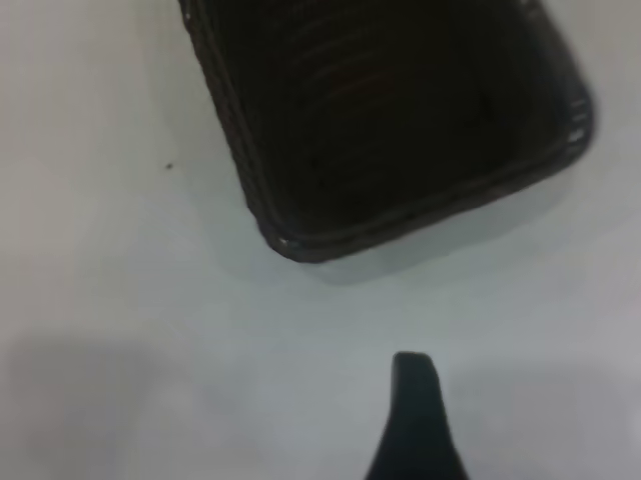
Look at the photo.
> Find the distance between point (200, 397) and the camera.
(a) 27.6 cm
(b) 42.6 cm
(b) 42.6 cm
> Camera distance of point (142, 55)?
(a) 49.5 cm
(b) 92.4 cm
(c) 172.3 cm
(a) 49.5 cm
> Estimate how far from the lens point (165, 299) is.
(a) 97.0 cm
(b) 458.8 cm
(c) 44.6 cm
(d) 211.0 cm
(c) 44.6 cm
